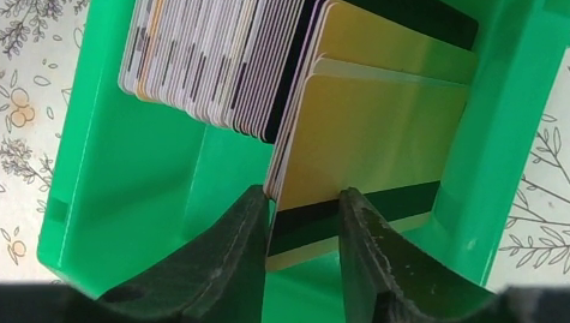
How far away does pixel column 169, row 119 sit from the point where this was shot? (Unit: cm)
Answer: Close to 18.5cm.
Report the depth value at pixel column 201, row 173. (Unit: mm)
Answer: 224mm or so.
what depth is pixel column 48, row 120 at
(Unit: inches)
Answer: 9.5in from the camera.
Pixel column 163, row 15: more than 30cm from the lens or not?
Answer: No.
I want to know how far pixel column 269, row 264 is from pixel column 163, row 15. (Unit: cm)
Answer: Approximately 7.2cm.
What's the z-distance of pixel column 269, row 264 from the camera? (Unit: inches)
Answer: 5.2in or so.
